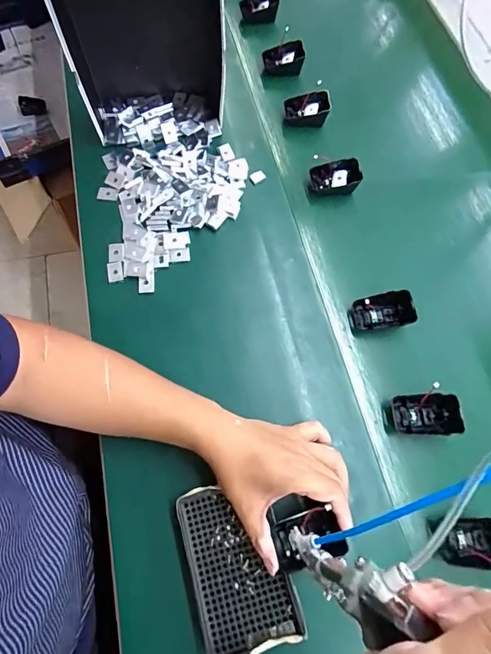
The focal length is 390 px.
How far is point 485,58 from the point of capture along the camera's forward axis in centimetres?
69.4

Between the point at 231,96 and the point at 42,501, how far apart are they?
62.2 cm

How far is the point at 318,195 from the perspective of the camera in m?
0.562

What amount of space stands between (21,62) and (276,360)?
3.959ft

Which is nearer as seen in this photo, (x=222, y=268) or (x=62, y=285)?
(x=222, y=268)

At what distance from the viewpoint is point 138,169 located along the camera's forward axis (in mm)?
549

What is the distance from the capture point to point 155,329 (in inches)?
21.71

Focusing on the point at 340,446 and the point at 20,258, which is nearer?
the point at 340,446

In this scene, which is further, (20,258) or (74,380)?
(20,258)

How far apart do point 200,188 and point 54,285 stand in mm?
950

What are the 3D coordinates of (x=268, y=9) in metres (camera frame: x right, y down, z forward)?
(0.039, -0.576, 0.664)

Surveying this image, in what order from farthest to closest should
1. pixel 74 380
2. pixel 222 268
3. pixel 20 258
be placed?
pixel 20 258 → pixel 222 268 → pixel 74 380

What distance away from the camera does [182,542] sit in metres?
0.419

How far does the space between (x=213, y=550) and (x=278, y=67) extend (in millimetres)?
700

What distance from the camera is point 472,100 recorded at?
0.929 m

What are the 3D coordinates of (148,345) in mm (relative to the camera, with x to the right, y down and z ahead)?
(-142, 23, 558)

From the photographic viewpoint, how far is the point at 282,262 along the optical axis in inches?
20.77

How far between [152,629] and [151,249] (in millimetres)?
409

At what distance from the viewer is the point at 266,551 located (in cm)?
39.2

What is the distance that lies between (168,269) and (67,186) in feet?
2.098

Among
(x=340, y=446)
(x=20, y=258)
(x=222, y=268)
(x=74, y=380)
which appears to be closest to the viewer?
(x=74, y=380)

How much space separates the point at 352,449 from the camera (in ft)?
1.541

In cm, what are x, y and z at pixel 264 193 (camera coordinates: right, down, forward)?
(2.4, -19.5, 55.5)
